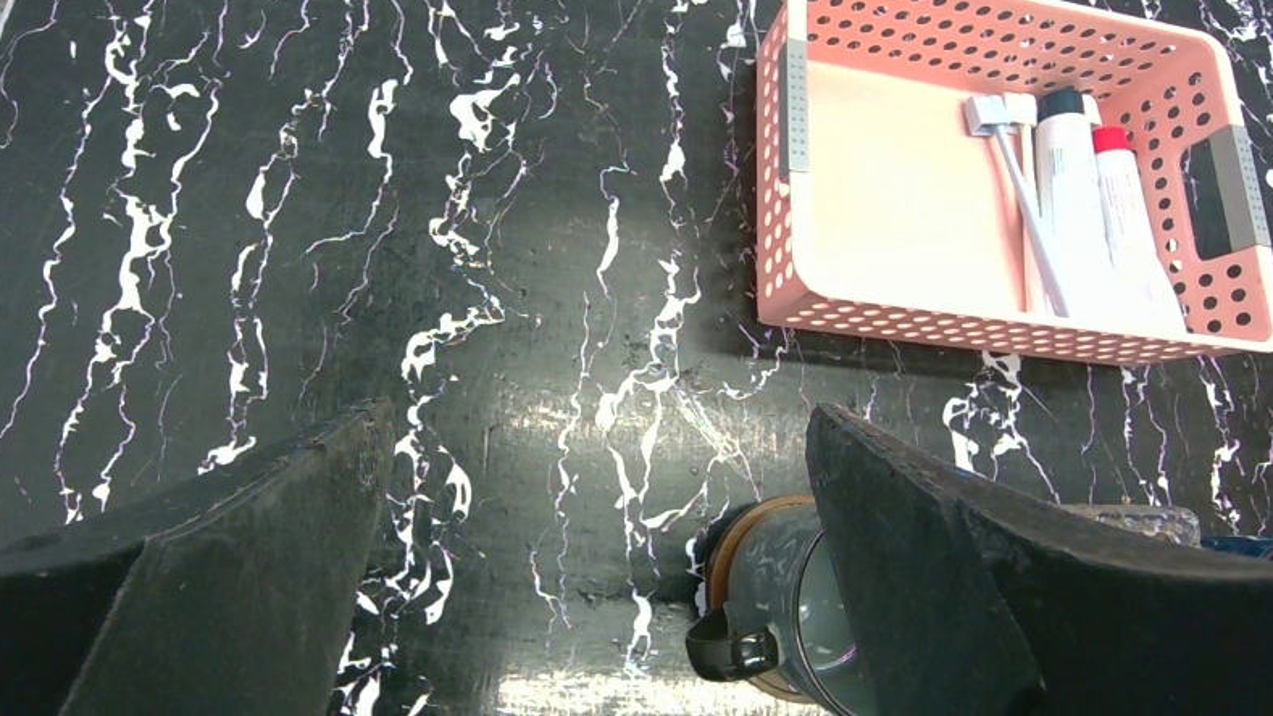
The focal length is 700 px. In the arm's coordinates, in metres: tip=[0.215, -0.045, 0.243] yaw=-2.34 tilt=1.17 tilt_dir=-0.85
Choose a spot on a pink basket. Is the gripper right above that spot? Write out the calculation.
Pink basket: at (889, 215)
Going straight down, the gripper lands at: (519, 492)
Error right in the image: about 0.233 m
Error up in the image: about 0.178 m
Image right, in the arm's axes = (cos(yaw), sin(yaw)) = (cos(-2.34), sin(-2.34)) = (-0.696, -0.718)
Image up, in the arm's axes = (-sin(yaw), cos(yaw)) = (0.718, -0.696)
Move = error right * image right + error up * image up = 0.233 * (-0.696, -0.718) + 0.178 * (0.718, -0.696) = (-0.034, -0.291) m
New position = tip + move = (0.215, -0.045) + (-0.034, -0.291) = (0.181, -0.336) m
Distance to move = sqrt((-0.034)^2 + (-0.291)^2) = 0.293 m
Lined up (within 0.02 m)? 0.293 >= 0.02, so no
